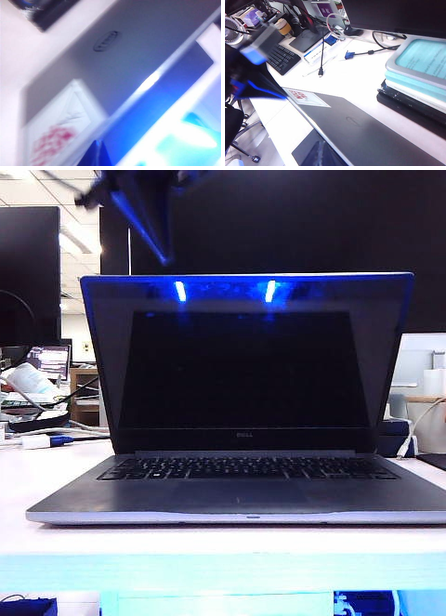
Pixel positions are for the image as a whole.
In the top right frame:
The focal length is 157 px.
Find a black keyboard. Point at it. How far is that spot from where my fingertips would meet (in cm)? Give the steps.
Where the fingertips would meet: pixel (322, 143), depth: about 9.6 cm
Black keyboard: pixel (281, 59), depth: about 86.7 cm
Forward = object depth - fingertip depth = 86.7 - 9.6 = 77.1 cm
Right of the fingertips: about -29.8 cm
Down from the fingertips: about -16.5 cm
Total distance = sqrt(forward^2 + right^2 + down^2) = sqrt(77.1^2 + (-29.8)^2 + (-16.5)^2) = 84.3 cm
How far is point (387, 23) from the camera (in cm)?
35.2
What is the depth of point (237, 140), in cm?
183.7
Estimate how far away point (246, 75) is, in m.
0.233
